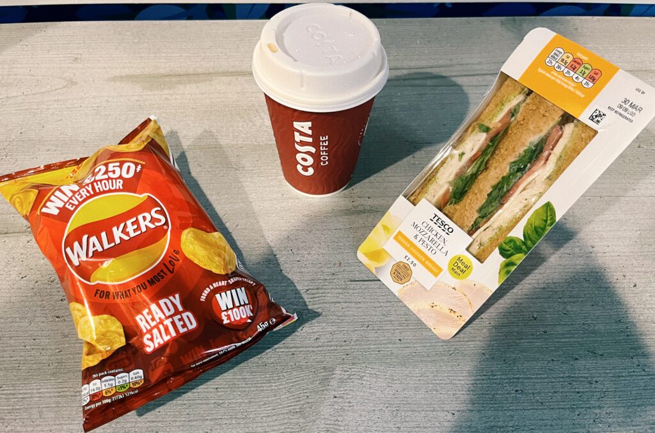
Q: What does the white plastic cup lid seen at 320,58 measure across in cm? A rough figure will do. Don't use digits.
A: Nine centimetres
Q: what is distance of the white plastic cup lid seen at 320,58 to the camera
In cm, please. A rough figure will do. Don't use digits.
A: Thirty-seven centimetres
